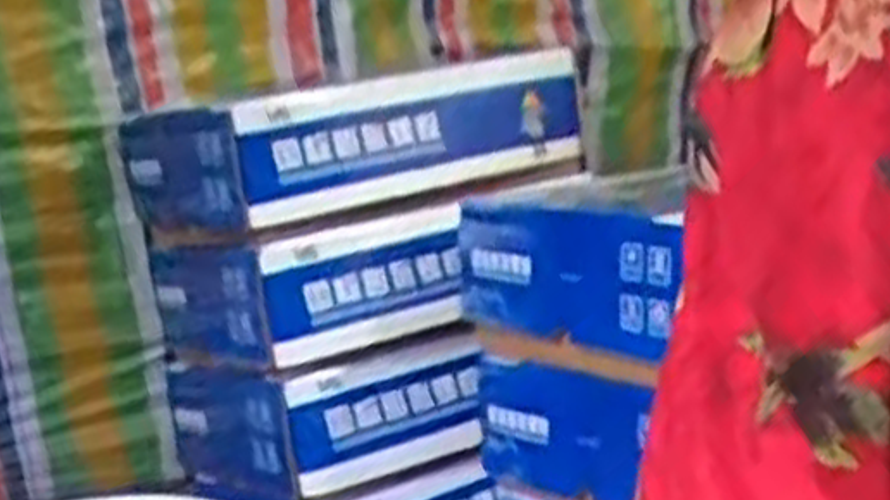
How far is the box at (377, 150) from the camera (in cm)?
127.1
